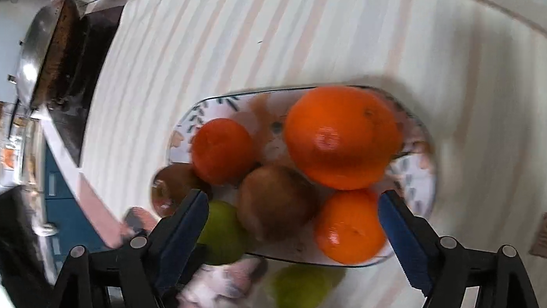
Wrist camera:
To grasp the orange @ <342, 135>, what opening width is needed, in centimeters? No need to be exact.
7 cm
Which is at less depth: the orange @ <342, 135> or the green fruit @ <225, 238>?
the orange
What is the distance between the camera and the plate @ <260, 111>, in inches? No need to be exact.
9 in
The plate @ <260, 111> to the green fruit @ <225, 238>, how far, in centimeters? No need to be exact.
12 cm
